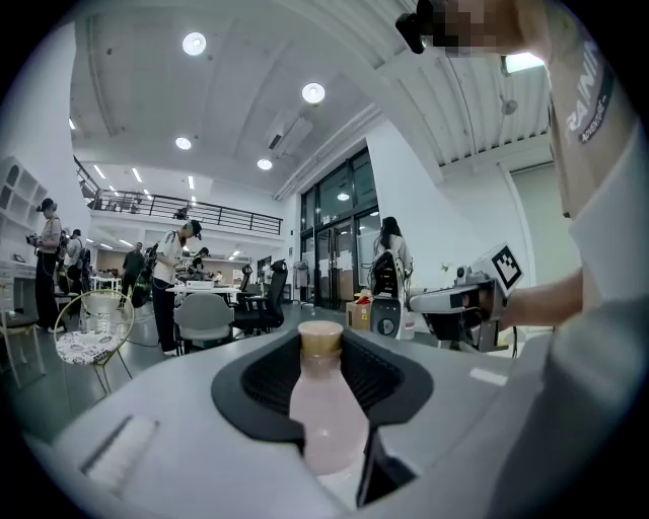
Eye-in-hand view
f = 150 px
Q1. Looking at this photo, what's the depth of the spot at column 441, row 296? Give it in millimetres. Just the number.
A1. 173

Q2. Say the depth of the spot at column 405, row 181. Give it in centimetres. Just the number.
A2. 260.4

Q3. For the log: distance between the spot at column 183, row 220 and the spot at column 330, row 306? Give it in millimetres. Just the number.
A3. 5486

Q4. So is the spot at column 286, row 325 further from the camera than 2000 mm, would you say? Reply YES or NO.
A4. YES

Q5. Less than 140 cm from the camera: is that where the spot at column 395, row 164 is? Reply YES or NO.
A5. NO

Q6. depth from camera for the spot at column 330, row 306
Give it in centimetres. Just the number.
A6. 436.6

